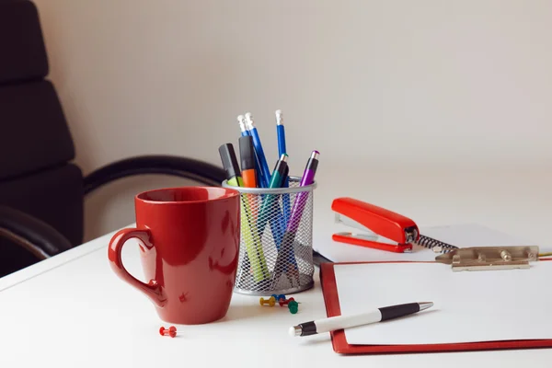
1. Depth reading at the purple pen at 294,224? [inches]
36 inches.
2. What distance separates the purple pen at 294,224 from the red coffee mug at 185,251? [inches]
5 inches.
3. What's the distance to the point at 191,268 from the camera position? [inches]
33 inches.
